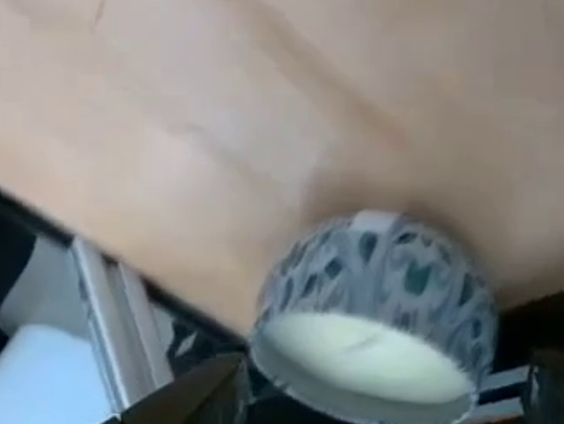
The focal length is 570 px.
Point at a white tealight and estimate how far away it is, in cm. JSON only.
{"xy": [369, 319], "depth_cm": 11.4}
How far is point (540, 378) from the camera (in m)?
0.10
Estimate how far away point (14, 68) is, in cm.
13.7
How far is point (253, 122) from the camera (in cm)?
12.7
